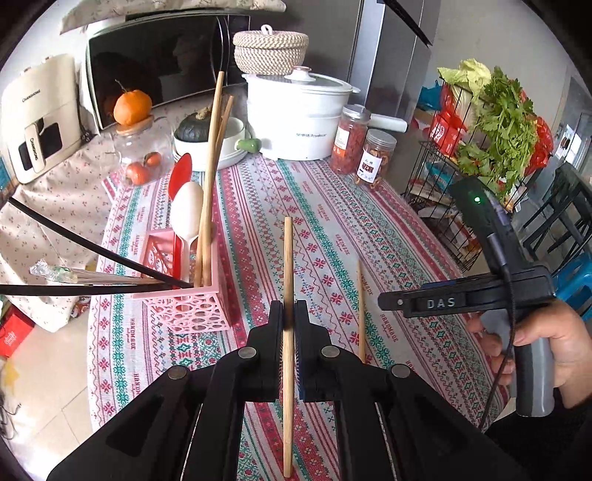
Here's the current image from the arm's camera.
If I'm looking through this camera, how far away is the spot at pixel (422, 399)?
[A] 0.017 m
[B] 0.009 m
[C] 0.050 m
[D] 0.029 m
C
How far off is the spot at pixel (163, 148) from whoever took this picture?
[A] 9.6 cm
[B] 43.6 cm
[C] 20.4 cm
B
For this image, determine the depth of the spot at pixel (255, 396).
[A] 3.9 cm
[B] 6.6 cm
B
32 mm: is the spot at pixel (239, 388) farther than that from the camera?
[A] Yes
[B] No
A
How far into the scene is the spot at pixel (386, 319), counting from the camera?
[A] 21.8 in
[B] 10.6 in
B
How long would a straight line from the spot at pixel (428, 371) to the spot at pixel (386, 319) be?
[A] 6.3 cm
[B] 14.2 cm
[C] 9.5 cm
C
